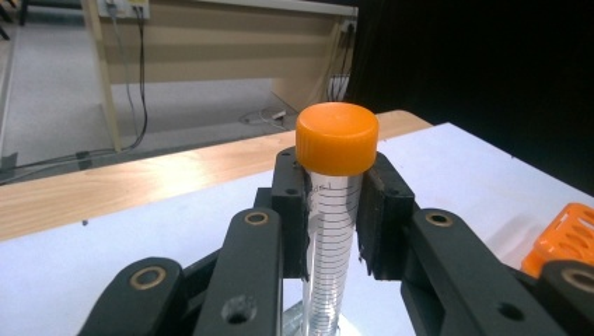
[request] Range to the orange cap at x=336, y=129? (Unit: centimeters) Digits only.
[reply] 8.5
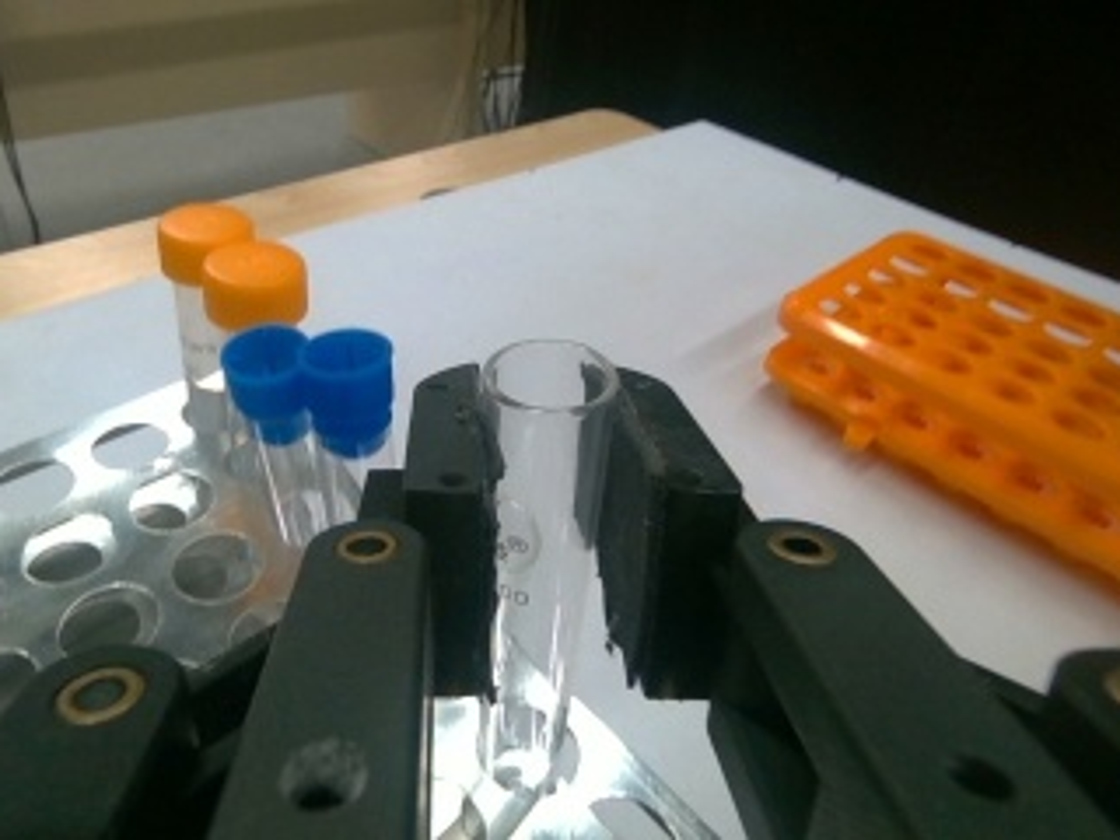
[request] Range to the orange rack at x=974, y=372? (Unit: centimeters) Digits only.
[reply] 28.6
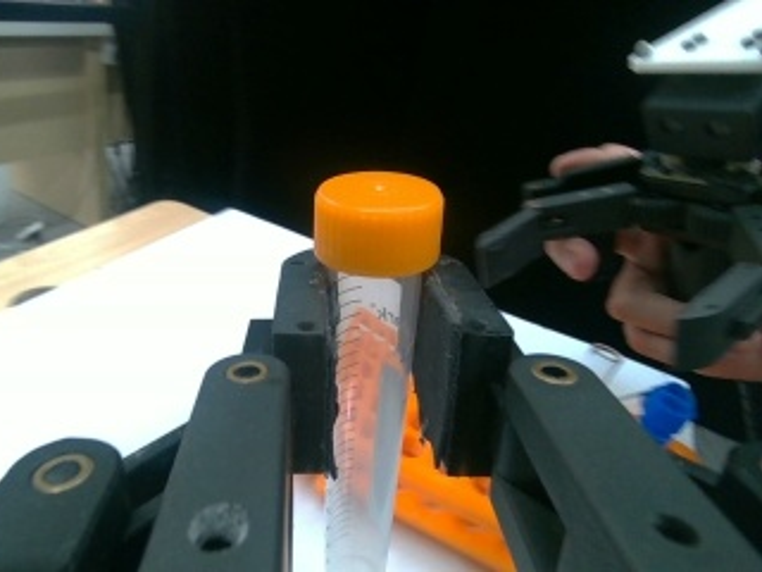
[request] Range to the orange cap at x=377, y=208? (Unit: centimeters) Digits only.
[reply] 8.5
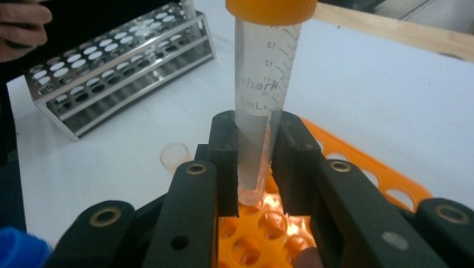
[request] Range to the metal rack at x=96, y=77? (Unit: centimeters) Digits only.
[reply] 32.1
